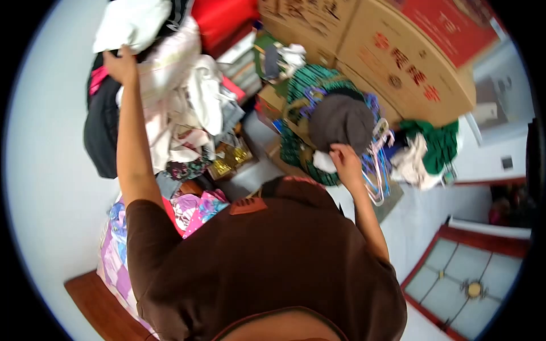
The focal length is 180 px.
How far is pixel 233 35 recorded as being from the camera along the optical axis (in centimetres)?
60.8

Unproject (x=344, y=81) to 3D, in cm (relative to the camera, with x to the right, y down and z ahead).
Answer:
(26.0, -29.1, 55.7)

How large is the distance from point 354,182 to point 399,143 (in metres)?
0.457

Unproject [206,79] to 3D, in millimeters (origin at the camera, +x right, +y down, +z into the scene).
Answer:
(-256, -311, 581)

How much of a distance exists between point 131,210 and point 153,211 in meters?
0.041

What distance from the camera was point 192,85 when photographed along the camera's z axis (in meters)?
0.539

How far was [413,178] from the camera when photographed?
21.58 inches

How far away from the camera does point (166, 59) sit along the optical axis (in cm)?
35.4

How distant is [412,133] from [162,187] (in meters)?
1.080

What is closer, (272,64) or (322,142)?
(322,142)

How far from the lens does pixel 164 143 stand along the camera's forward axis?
0.534m

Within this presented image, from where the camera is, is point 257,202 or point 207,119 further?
point 207,119

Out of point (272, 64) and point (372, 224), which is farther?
point (272, 64)

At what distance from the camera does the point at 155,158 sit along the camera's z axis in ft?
1.796

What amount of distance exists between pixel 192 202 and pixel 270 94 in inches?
31.27

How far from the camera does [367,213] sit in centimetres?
36.7

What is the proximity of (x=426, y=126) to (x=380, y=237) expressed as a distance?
42.7 cm

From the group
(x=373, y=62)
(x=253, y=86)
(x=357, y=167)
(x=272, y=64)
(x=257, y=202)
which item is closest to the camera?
(x=257, y=202)

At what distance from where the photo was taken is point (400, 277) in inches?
61.91

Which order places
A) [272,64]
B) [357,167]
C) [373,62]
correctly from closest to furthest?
[357,167]
[373,62]
[272,64]

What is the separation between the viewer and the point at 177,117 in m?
0.543

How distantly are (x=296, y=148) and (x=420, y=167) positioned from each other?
1.659 ft

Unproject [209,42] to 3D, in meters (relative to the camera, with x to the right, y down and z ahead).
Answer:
(-0.255, -0.475, 0.546)
